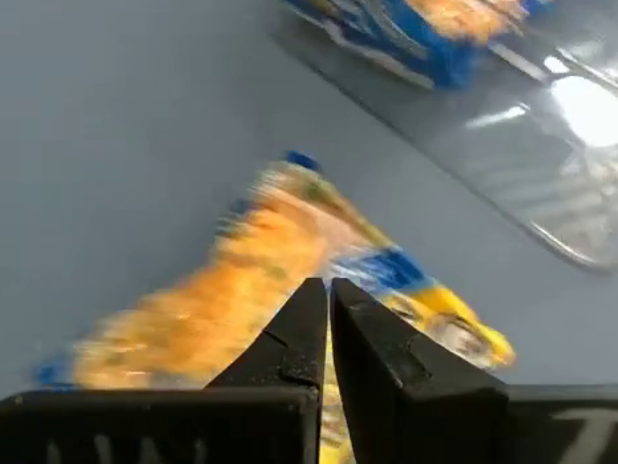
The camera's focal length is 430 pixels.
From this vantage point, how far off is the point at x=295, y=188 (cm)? 16.2 centimeters.
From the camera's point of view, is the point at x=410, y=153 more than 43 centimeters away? No.
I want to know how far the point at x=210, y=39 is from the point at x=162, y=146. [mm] 76 millimeters.
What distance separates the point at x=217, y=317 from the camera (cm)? 13.8 centimeters.
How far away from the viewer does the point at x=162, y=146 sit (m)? 0.206 meters.
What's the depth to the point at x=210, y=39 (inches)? 9.4 inches.
